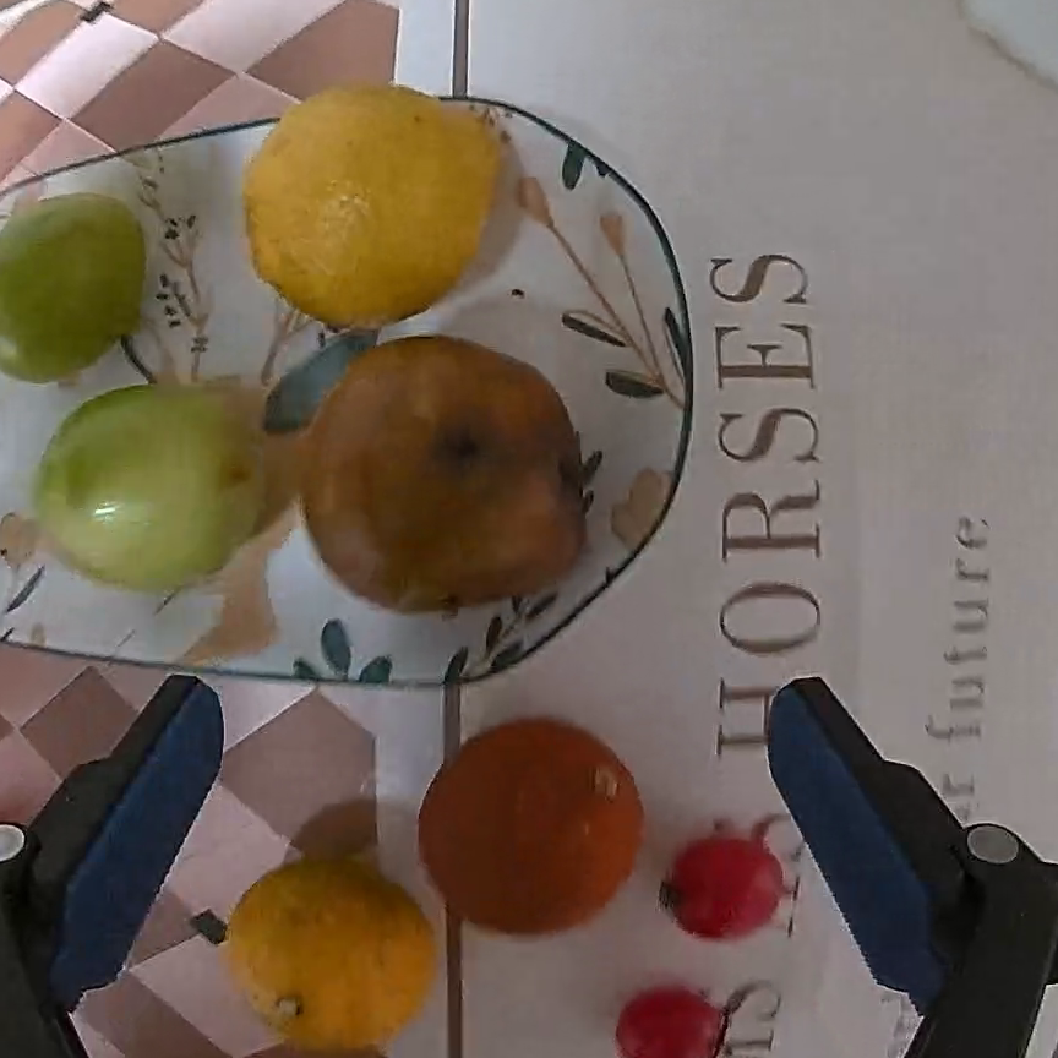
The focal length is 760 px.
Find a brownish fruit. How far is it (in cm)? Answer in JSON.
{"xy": [438, 495], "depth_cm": 13.8}
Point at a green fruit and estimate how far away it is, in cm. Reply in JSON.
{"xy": [58, 285], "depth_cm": 18.3}
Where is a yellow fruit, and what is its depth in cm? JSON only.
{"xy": [371, 186], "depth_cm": 15.5}
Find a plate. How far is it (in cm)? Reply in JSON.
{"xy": [568, 285], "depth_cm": 19.9}
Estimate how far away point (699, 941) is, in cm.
18.8
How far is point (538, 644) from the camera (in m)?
0.175
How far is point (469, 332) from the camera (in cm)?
20.7
